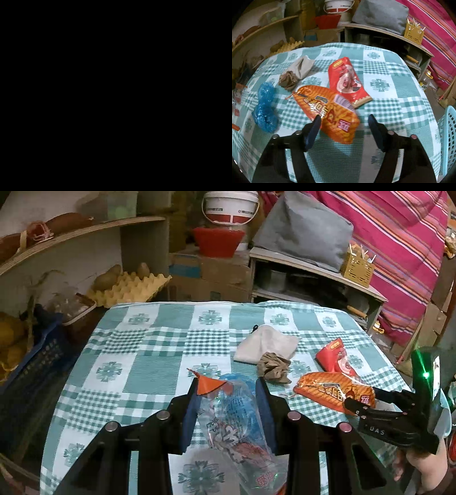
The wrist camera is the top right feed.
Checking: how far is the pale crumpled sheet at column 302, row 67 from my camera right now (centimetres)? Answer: 20.1 centimetres
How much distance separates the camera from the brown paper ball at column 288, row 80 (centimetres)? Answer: 16.2 centimetres
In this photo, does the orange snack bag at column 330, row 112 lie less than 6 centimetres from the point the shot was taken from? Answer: no
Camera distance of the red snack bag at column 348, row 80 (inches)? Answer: 5.9 inches
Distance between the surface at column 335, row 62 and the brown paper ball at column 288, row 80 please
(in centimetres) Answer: 11.2 centimetres
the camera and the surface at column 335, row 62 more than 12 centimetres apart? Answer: yes
